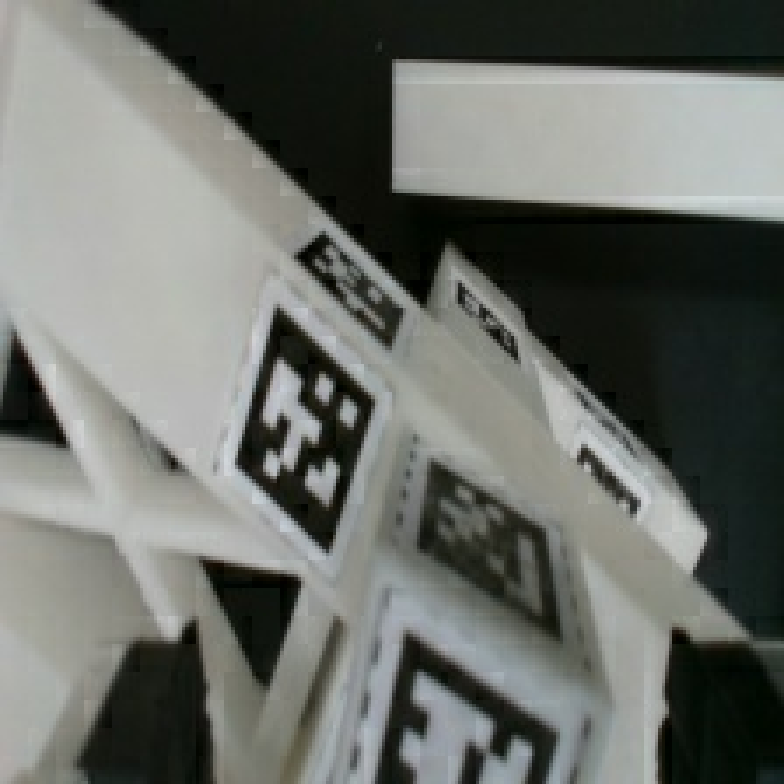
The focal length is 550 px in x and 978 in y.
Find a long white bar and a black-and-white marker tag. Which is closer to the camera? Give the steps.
Long white bar: pixel (600, 138), depth ~ 14.8 cm
Black-and-white marker tag: pixel (306, 425), depth ~ 9.5 cm
Depths: 9.5 < 14.8
Answer: black-and-white marker tag
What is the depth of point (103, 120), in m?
0.09
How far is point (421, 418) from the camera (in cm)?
9.2
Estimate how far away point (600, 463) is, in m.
0.16
